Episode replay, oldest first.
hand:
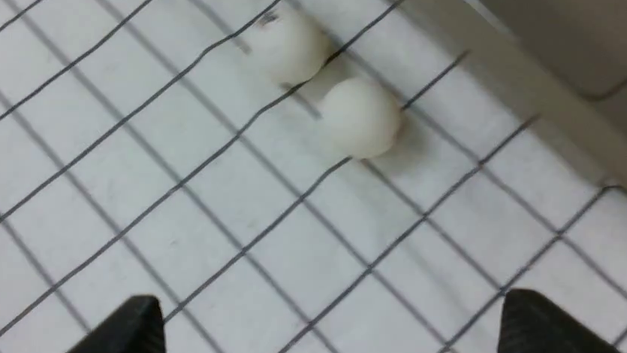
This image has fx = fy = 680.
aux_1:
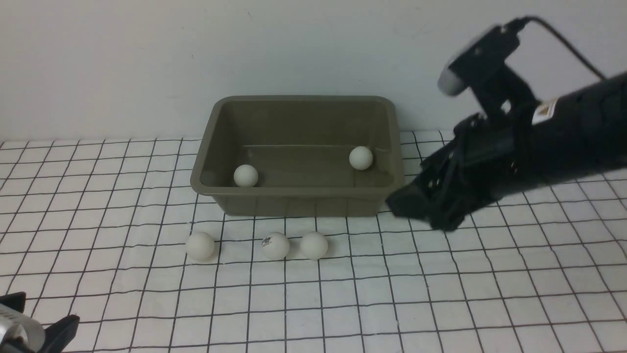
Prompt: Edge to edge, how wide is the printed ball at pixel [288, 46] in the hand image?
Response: 4.0 centimetres.

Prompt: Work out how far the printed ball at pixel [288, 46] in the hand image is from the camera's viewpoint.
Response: 33.2 centimetres.

